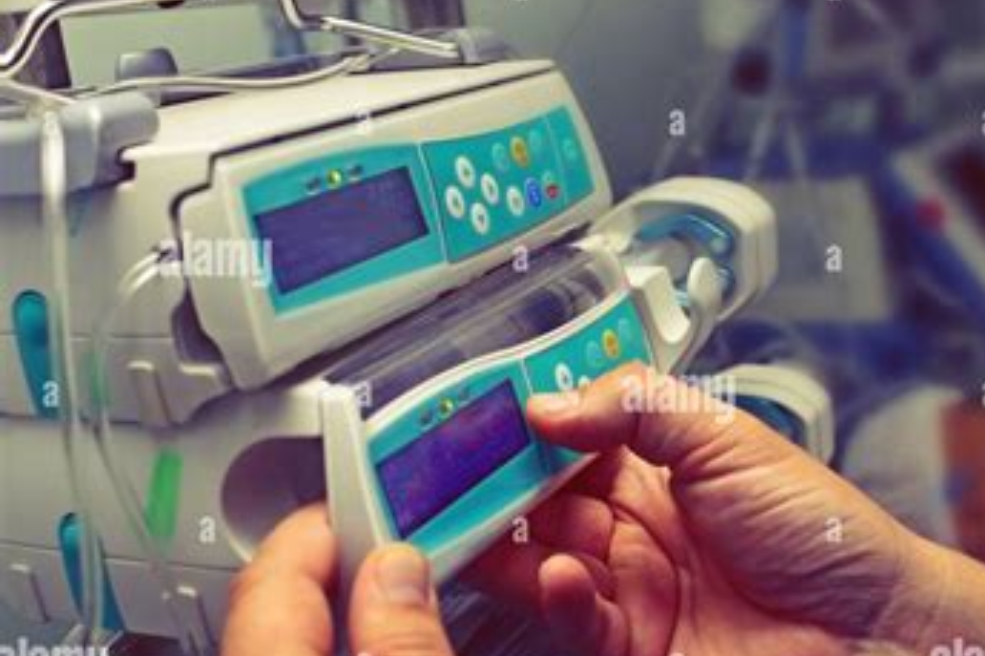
From the camera, how far is the control panel @ 488,436, in inches? I'd say 28.5 inches.
From the camera, how far is the spot at 38,545, in inches? I'd say 28.7 inches.
From the camera, how far is the spot at 110,273, in inches? I'd say 26.4 inches.
From the camera, how far is the spot at 797,313, in inches? I'd say 35.8 inches.
From the camera, how far is the spot at 897,603, in inches? I'd say 33.3 inches.
